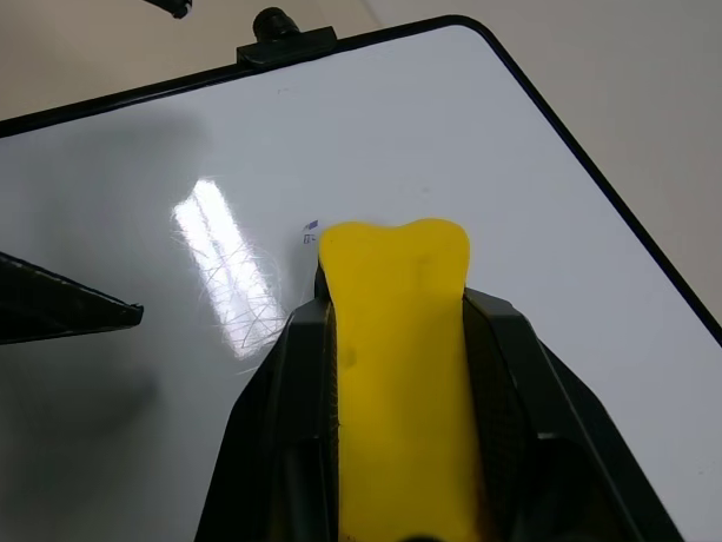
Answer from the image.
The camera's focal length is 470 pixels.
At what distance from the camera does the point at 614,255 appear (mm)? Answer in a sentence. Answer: That's 131 mm.
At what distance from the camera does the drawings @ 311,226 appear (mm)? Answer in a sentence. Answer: That's 123 mm.
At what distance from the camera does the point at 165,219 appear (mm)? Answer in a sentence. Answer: That's 112 mm.
